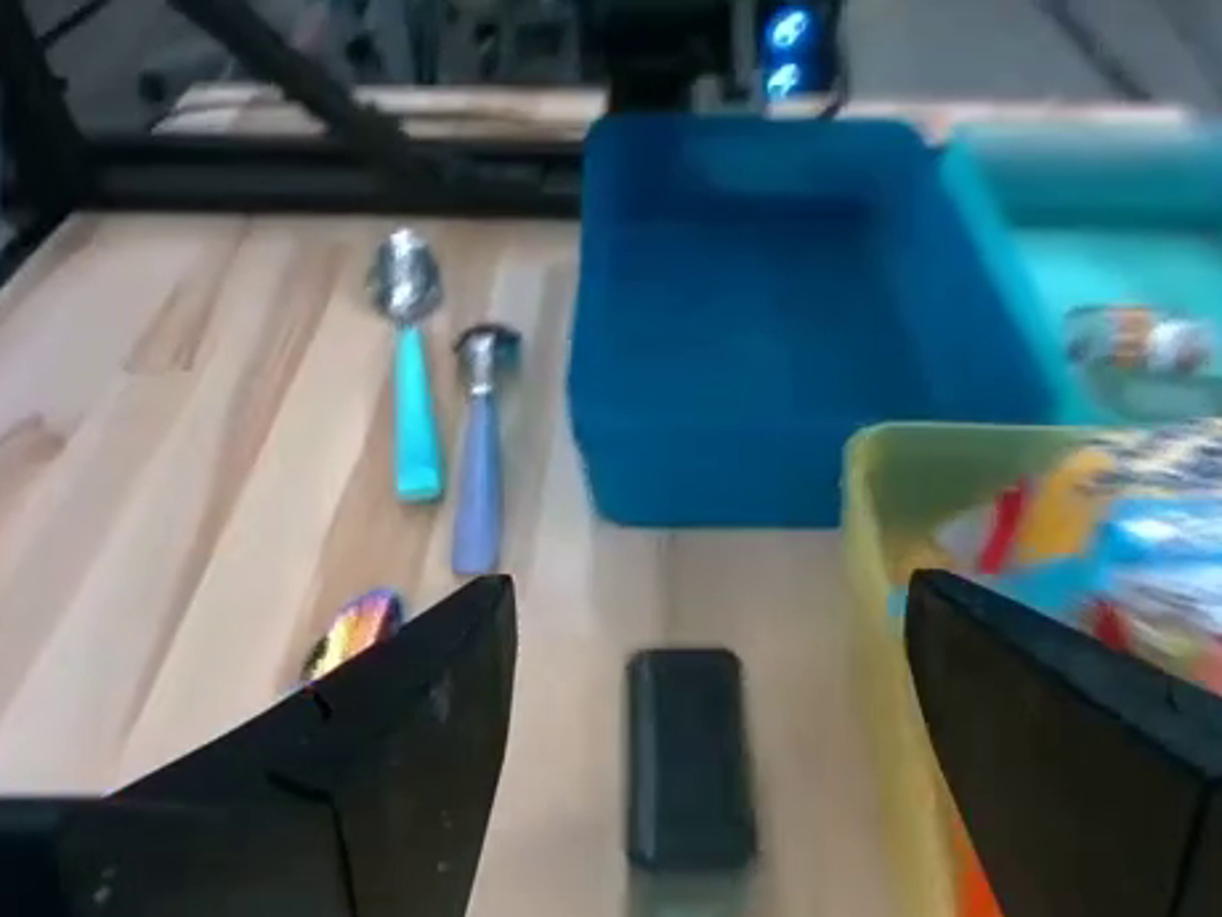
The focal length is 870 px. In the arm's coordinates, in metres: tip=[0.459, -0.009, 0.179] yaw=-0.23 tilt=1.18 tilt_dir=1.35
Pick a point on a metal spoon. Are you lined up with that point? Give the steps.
Metal spoon: pixel (402, 275)
Spot straight below the gripper: below the picture
Error right in the picture ~ -0.149 m
Error up in the picture ~ 0.345 m
Picture right, in the arm's axes = (cos(yaw), sin(yaw)) = (cos(-0.23), sin(-0.23)) = (0.974, -0.228)
Picture up, in the arm's axes = (-sin(yaw), cos(yaw)) = (0.228, 0.974)
Move = error right * picture right + error up * picture up = -0.149 * (0.974, -0.228) + 0.345 * (0.228, 0.974) = (-0.066, 0.370) m
Goal = tip + move = (0.459, -0.009) + (-0.066, 0.370) = (0.393, 0.361) m
Distance to move = sqrt((-0.066)**2 + 0.370**2) = 0.376 m
Lined up (within 0.02 m)? 0.376 >= 0.02, so no
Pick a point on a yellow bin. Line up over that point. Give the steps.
Yellow bin: pixel (928, 469)
Spot straight below the gripper: below the picture
Error right in the picture ~ 0.086 m
Error up in the picture ~ 0.160 m
Picture right, in the arm's axes = (cos(yaw), sin(yaw)) = (cos(-0.23), sin(-0.23)) = (0.974, -0.228)
Picture up, in the arm's axes = (-sin(yaw), cos(yaw)) = (0.228, 0.974)
Move = error right * picture right + error up * picture up = 0.086 * (0.974, -0.228) + 0.160 * (0.228, 0.974) = (0.120, 0.136) m
Goal = tip + move = (0.459, -0.009) + (0.120, 0.136) = (0.579, 0.127) m
Distance to move = sqrt(0.120**2 + 0.136**2) = 0.181 m
Lined up to begin with (within 0.02 m)? 0.181 >= 0.02, so no
